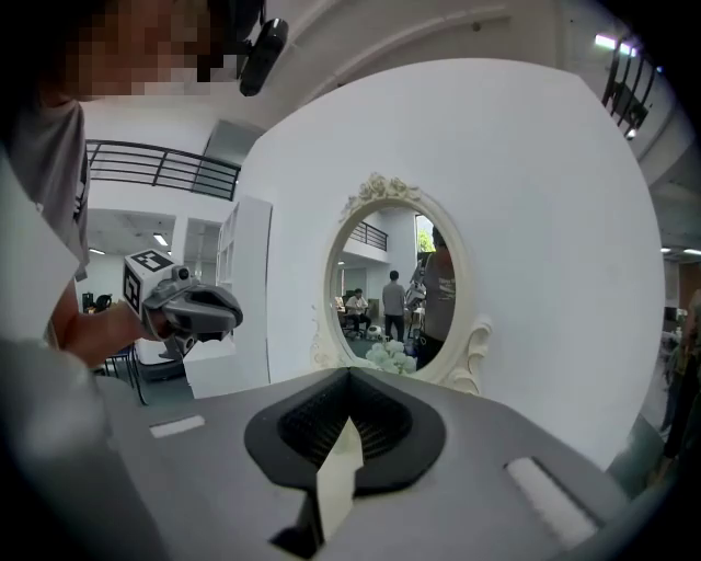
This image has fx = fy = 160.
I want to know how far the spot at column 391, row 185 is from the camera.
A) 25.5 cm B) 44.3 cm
B) 44.3 cm
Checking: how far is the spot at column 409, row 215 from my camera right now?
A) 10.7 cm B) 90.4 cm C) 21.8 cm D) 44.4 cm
D) 44.4 cm
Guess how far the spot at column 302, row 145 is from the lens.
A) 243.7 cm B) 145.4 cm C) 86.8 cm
C) 86.8 cm
